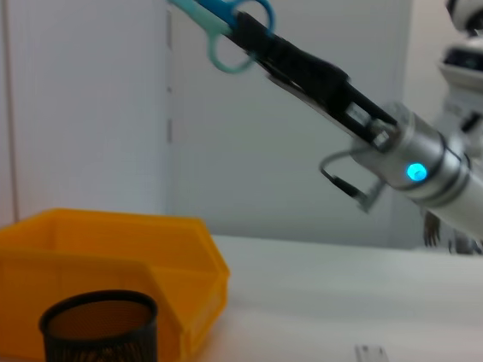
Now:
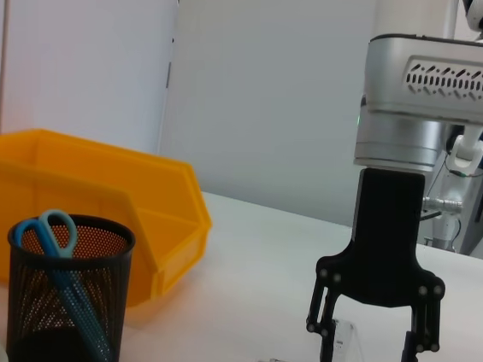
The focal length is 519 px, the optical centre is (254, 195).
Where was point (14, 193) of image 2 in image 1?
[39, 278]
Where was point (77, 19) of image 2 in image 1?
[75, 100]
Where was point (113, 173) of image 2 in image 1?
[129, 240]
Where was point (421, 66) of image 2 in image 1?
moved
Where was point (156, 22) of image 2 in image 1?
[149, 85]
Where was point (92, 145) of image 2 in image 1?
[106, 216]
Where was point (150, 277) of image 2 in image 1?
[177, 338]
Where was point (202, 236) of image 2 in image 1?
[221, 286]
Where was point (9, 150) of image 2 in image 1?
[30, 235]
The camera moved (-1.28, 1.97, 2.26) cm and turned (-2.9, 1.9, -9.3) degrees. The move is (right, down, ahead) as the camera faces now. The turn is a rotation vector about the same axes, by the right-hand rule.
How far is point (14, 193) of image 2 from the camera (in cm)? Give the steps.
In image 1: (39, 278)
Lens distortion: small
With the camera's turn undone = (39, 278) rotated by (2.9, -1.9, 9.3) degrees = (11, 215)
Shift in y = 215 - 193 = 22 px
Pixels from centre = 215 - 195 = 20 px
Depth = (focal length · move down - pixels from centre · move ahead) / shift = (519 · 1.97 - 20 · 2.26) / 22 = (1022.43 - 45.2) / 22 = 977.23 / 22 = 44.4 cm
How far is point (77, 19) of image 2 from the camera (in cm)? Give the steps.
In image 1: (75, 100)
Lens distortion: small
With the camera's turn undone = (75, 100) rotated by (2.9, -1.9, 9.3) degrees = (74, 41)
Shift in y = 41 - 19 = 22 px
Pixels from centre = 41 - 195 = -154 px
Depth = (focal length · move down - pixels from centre · move ahead) / shift = (519 · 1.97 - (-154) · 2.26) / 22 = (1022.43 - (-348.04)) / 22 = 1370.47 / 22 = 62.3 cm
